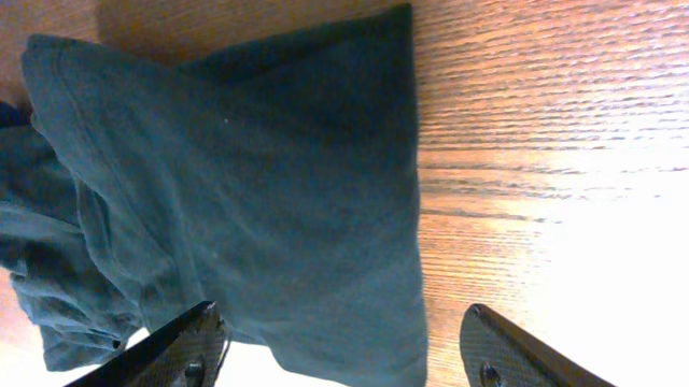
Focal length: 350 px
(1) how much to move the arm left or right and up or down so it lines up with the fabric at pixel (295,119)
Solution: Left by 1.9 cm, up by 3.8 cm.
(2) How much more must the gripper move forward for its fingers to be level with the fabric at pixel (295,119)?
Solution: 7.3 cm.
